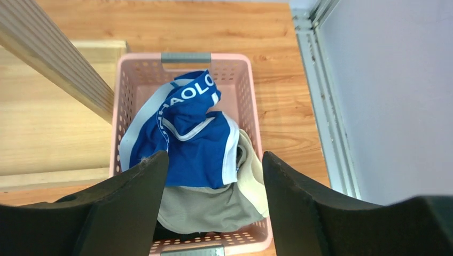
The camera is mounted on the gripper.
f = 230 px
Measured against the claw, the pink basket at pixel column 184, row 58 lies left.
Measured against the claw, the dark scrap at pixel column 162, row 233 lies left.
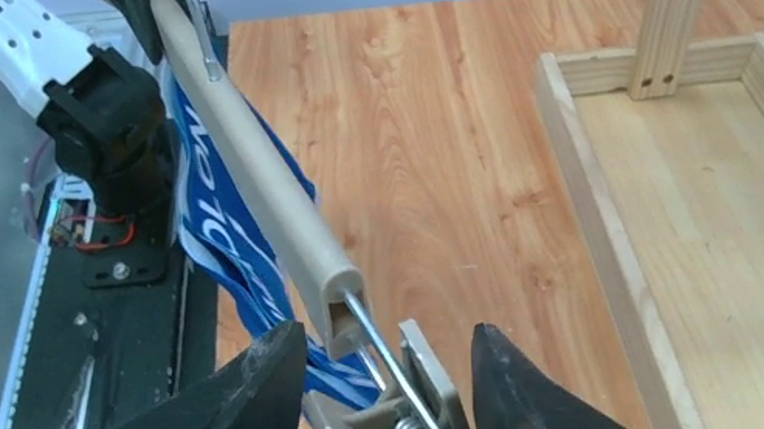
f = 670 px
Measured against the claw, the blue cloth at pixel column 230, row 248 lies left.
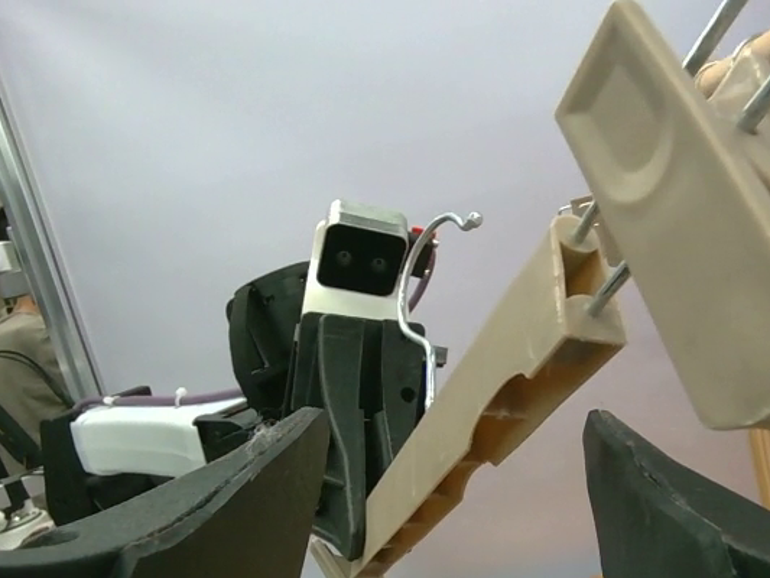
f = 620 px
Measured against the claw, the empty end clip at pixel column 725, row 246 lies right.
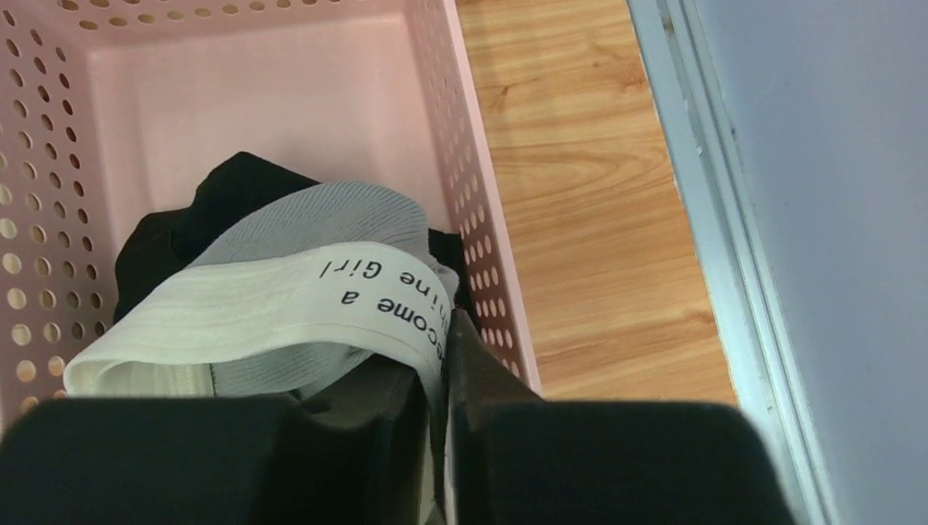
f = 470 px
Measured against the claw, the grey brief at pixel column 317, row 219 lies left.
